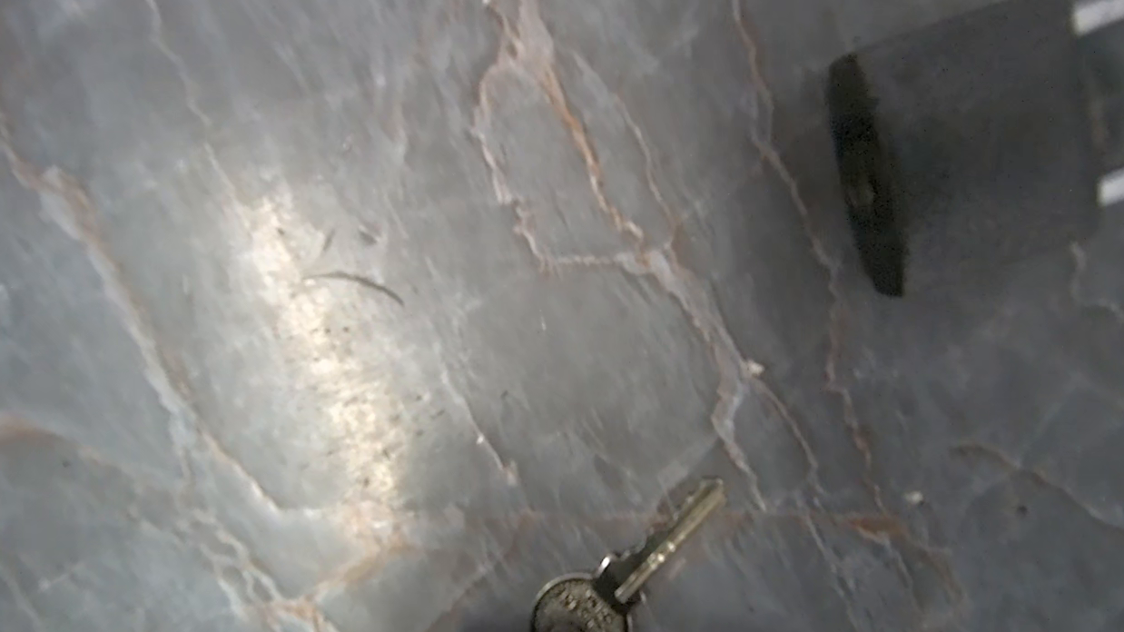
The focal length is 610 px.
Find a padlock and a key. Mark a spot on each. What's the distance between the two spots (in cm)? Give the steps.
Padlock: pixel (974, 145), depth: about 8.0 cm
Key: pixel (581, 603), depth: about 10.0 cm
Difference across the image: about 8.2 cm
Depth difference = 10.0 - 8.0 = 2.0 cm
Total distance = sqrt(difference across the image^2 + depth difference^2) = sqrt(8.2^2 + 2.0^2) = 8.4 cm
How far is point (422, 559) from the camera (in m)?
0.100
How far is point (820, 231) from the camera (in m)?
0.093
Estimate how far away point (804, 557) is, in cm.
10.1
